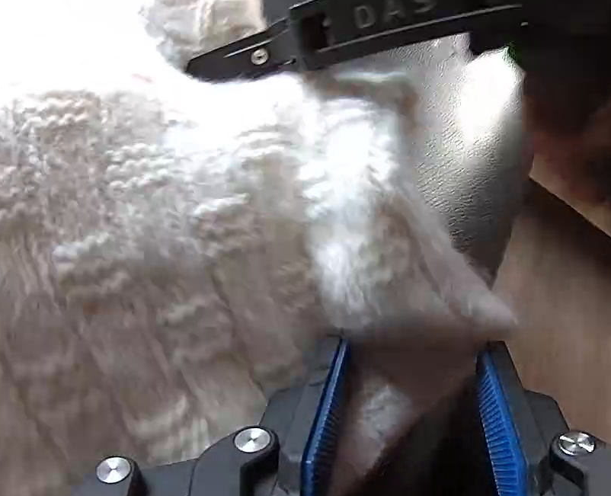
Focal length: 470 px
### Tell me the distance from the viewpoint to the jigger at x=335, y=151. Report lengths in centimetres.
jigger not visible

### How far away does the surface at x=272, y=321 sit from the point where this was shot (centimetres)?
11.2 cm

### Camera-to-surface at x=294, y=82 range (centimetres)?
13.3 cm

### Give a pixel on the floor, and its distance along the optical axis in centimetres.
x=603, y=340, 98.0 cm

